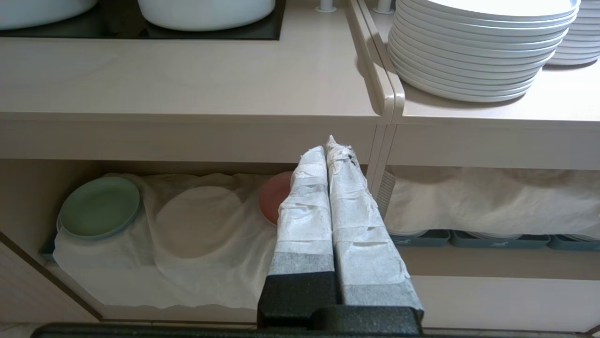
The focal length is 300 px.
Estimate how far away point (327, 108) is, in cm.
43.7
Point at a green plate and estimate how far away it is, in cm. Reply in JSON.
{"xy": [101, 207], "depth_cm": 82.4}
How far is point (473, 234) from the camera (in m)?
0.805
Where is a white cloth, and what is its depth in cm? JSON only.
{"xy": [186, 258], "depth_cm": 73.0}
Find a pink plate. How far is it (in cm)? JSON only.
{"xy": [275, 188], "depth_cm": 84.2}
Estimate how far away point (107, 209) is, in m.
0.819
